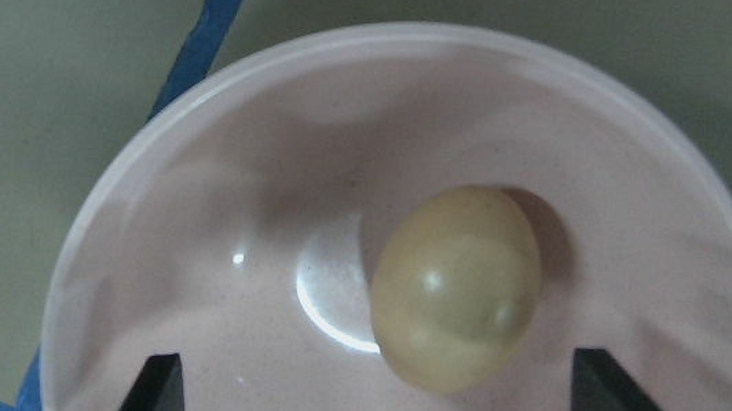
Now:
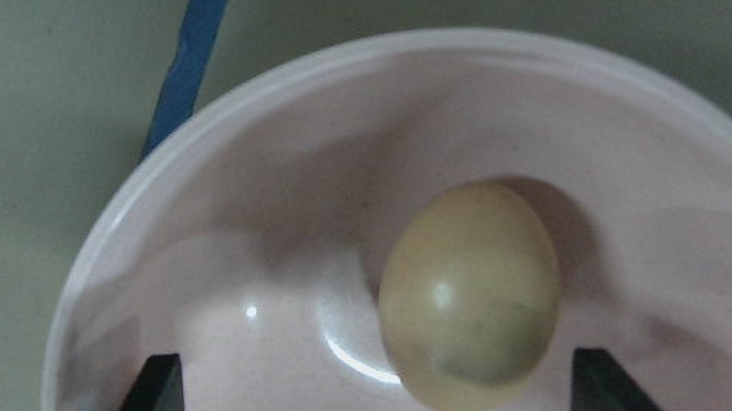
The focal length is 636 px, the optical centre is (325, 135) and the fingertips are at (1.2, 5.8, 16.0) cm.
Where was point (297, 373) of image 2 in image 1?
[270, 330]
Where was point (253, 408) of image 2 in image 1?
[224, 358]
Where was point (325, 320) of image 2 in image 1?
[302, 286]
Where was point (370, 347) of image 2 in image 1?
[341, 317]
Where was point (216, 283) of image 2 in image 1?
[210, 233]
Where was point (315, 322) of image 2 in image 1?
[293, 286]
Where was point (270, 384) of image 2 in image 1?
[242, 337]
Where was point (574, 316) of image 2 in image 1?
[547, 317]
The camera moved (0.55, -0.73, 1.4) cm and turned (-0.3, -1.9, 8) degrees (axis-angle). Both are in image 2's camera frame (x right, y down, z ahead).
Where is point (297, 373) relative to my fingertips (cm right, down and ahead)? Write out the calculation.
Match in image 1: (270, 330)
Lens distortion: small
Without the rotation = (270, 330) rotated by (0.3, 1.9, -8) degrees = (319, 330)
Disparity in y = 330 - 373 = -43 px
Pixels from centre = 330 - 135 = 195 px
Depth = (focal length × move down - pixels from centre × move ahead) / disparity = (636 × (-0.73) - 195 × 1.4) / (-43) = (-464.28 - 273) / (-43) = -737.28 / (-43) = 17.1 cm
Right of the camera = (x - centre x) × depth / focal length = (297 - 325) × 17.1 / 636 = -0.8 cm
Down from the camera = (y - centre y) × depth / focal length = (373 - 135) × 17.1 / 636 = 6.4 cm
Offset = (right, down, depth) - fingertips = (-0.8, 6.4, 17.1) - (1.2, 5.8, 16.0) = (-2.0, 0.6, 1.1) cm
Between the fingers? maybe
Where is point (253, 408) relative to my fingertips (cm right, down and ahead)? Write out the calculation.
Match in image 1: (224, 358)
Lens distortion: small
Without the rotation = (224, 358) rotated by (0.3, 1.9, -8) degrees = (277, 364)
Disparity in y = 364 - 408 = -44 px
Pixels from centre = 364 - 135 = 229 px
Depth = (focal length × move down - pixels from centre × move ahead) / disparity = (636 × (-0.73) - 229 × 1.4) / (-44) = (-464.28 - 320.6) / (-44) = -784.88 / (-44) = 17.8 cm
Right of the camera = (x - centre x) × depth / focal length = (253 - 325) × 17.8 / 636 = -2.0 cm
Down from the camera = (y - centre y) × depth / focal length = (408 - 135) × 17.8 / 636 = 7.6 cm
Offset = (right, down, depth) - fingertips = (-2.0, 7.6, 17.8) - (1.2, 5.8, 16.0) = (-3.2, 1.8, 1.8) cm
Between the fingers? no
